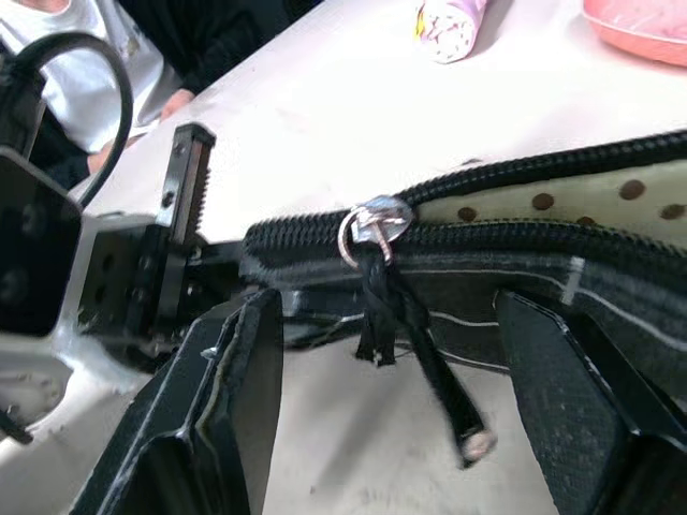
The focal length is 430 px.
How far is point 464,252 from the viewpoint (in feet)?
0.311

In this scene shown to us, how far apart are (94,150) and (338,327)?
2.866ft

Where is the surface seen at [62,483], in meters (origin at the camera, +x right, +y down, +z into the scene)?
(-0.155, 0.129, 0.239)

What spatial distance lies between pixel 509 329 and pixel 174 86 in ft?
3.046

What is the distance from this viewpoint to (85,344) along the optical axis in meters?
0.142

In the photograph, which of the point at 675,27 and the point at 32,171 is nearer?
the point at 32,171

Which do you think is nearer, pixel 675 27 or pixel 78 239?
pixel 78 239

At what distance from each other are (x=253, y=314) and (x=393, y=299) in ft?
0.107

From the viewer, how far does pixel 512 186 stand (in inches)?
3.76

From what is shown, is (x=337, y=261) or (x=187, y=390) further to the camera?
(x=337, y=261)

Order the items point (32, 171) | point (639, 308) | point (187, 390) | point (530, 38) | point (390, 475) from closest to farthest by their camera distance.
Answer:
point (187, 390), point (639, 308), point (32, 171), point (390, 475), point (530, 38)

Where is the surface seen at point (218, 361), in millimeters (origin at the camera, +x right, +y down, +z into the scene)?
(-18, 16, 66)

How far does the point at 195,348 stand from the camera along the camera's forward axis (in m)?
0.069

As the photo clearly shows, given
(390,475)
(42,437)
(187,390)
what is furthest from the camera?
(42,437)

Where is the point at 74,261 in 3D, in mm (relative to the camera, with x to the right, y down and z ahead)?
(-85, 1, 138)

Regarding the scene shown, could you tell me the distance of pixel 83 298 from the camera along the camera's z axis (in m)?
0.141

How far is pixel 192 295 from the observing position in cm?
16.6

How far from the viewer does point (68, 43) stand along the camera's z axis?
5.73 inches

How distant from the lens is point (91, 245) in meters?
0.144

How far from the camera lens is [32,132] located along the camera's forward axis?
0.130 m

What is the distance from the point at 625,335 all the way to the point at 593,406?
3.6cm

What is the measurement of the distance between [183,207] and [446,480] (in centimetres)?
15.0

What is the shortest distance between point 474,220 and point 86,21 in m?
0.919
